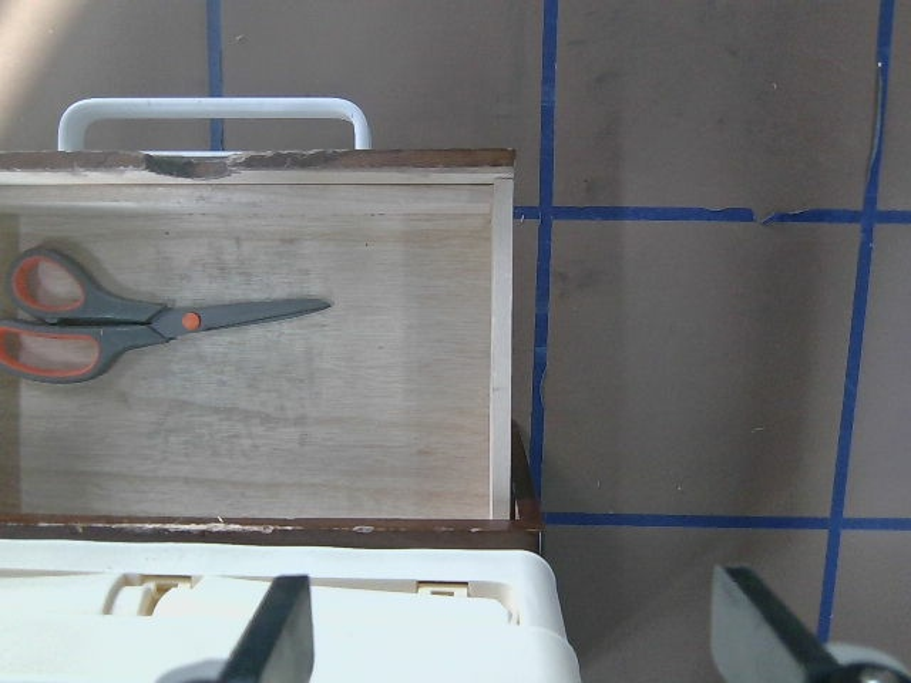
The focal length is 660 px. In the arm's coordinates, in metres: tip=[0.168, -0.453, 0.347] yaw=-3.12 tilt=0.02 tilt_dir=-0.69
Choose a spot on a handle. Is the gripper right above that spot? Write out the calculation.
Handle: pixel (51, 355)
Going straight down, the gripper lands at: (491, 422)
Error right in the picture ~ -0.252 m
Error up in the picture ~ 0.037 m
Picture right, in the arm's axes = (cos(yaw), sin(yaw)) = (cos(-3.12), sin(-3.12)) = (-1.000, -0.022)
Picture up, in the arm's axes = (-sin(yaw), cos(yaw)) = (0.022, -1.000)
Move = error right * picture right + error up * picture up = -0.252 * (-1.000, -0.022) + 0.037 * (0.022, -1.000) = (0.253, -0.031) m
Goal = tip + move = (0.168, -0.453) + (0.253, -0.031) = (0.421, -0.484) m
Length of the move = sqrt(0.253**2 + (-0.031)**2) = 0.255 m
Lined up (within 0.02 m)? 0.255 >= 0.02, so no
